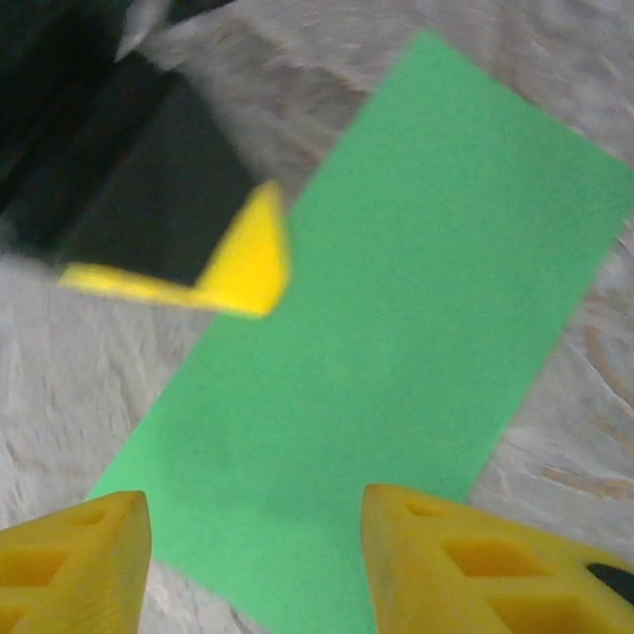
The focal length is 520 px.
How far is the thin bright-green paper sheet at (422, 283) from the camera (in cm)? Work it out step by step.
Physical size ≈ 21.3 cm
Opposite edges: (213, 589), (540, 111)
Size in pixels = √((540 − 213)² + (589 − 111)²) = 579 px
Distance from the camera = focal length × physical size ÷ size in pixels = 520 × 21.3 ÷ 579 = 19.1 cm
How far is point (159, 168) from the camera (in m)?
0.123
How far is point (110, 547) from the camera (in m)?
0.073
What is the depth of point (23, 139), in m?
0.117
